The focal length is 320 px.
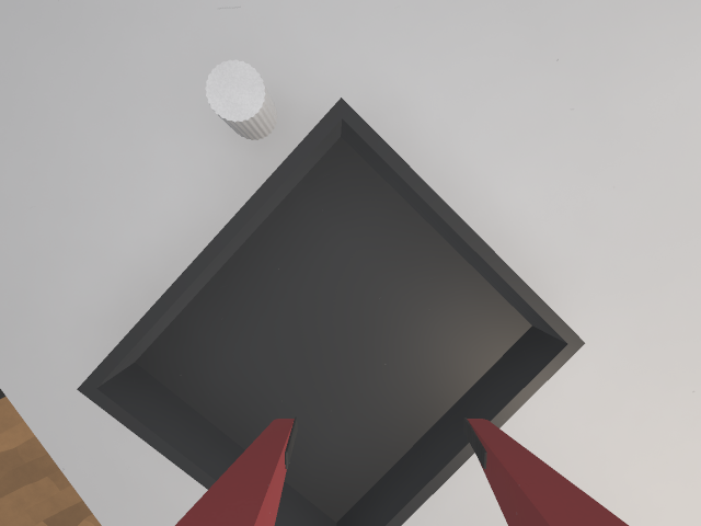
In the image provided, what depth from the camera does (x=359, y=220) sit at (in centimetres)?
16.9

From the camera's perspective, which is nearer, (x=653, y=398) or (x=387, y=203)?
(x=387, y=203)

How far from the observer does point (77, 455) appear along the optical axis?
179 millimetres

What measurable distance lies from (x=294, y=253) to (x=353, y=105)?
0.268 ft

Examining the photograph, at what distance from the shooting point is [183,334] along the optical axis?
6.75 inches

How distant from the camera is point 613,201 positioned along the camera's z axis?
178mm

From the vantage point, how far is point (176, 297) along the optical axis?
0.141 m

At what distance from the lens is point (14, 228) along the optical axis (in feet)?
0.538

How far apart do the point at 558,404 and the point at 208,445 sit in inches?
7.73

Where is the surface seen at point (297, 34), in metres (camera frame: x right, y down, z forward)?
(-0.026, -0.113, 0.160)

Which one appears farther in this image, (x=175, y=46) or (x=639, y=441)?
(x=639, y=441)

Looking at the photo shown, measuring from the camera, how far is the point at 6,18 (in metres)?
0.153

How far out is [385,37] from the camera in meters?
0.162

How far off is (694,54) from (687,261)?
11.0cm

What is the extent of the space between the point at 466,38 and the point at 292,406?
213 millimetres

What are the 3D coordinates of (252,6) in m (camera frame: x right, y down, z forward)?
(-0.048, -0.125, 0.157)
